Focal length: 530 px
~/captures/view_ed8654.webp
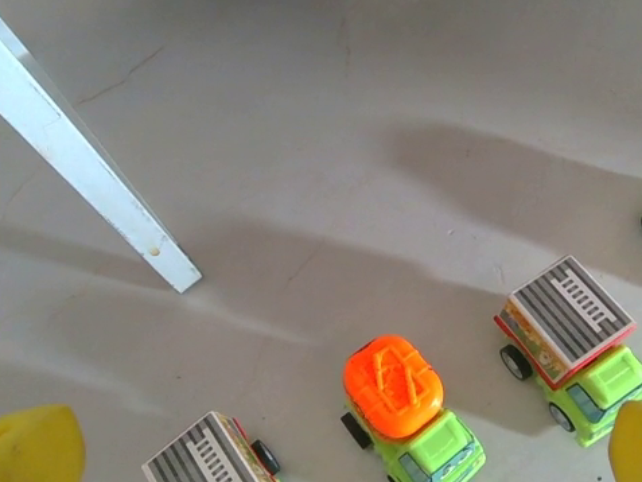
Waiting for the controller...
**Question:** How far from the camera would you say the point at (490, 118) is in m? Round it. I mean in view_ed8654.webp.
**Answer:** 0.24 m.

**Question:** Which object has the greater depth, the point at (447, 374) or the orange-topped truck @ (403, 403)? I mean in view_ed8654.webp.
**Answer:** The point at (447, 374).

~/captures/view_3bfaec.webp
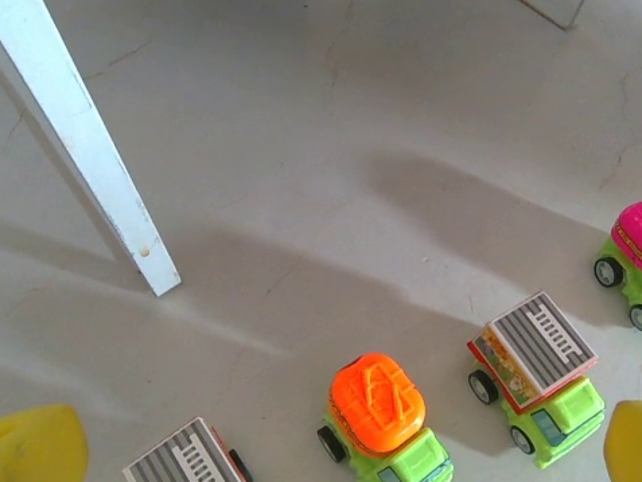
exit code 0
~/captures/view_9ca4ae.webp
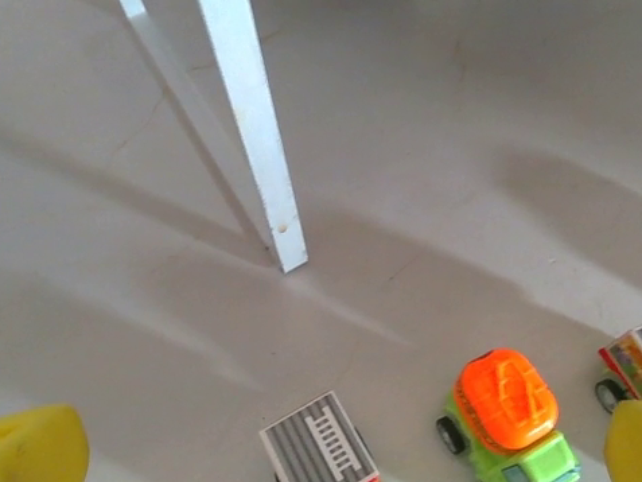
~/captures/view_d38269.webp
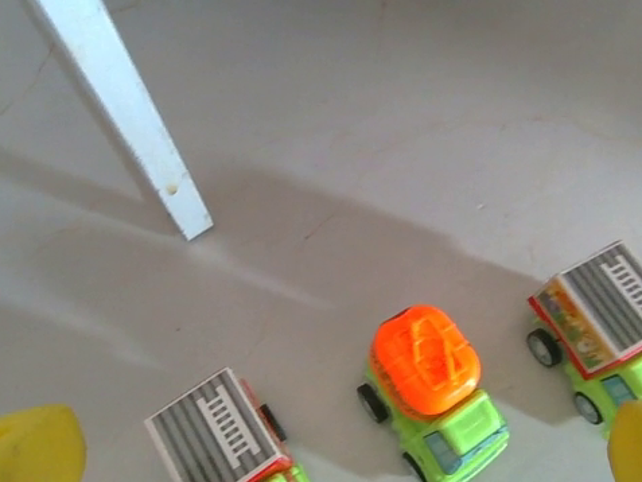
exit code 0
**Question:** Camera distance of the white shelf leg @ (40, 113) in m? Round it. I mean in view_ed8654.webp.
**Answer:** 0.13 m.

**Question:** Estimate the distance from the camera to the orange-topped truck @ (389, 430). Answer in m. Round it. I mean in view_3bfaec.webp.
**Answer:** 0.16 m.

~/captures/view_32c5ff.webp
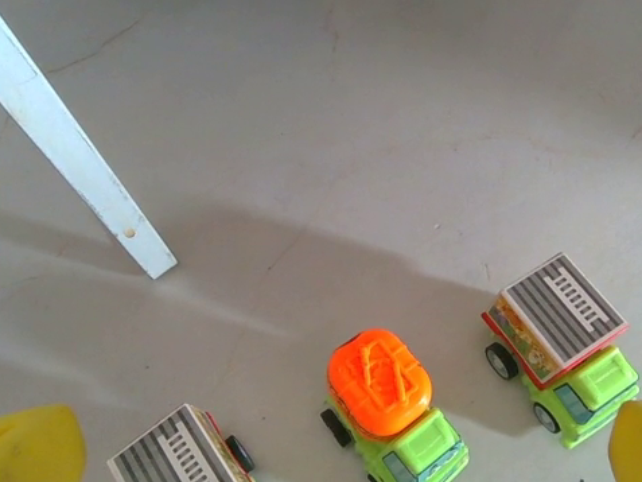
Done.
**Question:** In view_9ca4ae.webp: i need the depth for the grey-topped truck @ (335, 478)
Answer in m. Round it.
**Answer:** 0.15 m.

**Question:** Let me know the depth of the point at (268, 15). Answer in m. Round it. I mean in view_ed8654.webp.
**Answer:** 0.30 m.

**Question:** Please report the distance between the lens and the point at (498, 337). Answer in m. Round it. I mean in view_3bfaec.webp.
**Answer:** 0.17 m.

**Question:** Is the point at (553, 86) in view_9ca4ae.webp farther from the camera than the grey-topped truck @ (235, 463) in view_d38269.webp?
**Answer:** Yes.

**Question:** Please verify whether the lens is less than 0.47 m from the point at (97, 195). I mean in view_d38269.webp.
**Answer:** Yes.

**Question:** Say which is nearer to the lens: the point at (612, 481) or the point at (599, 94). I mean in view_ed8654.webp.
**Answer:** The point at (612, 481).

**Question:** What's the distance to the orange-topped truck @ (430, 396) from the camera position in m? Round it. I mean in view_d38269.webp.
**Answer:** 0.14 m.

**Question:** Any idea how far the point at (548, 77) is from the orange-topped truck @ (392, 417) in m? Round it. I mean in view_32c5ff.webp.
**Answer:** 0.19 m.

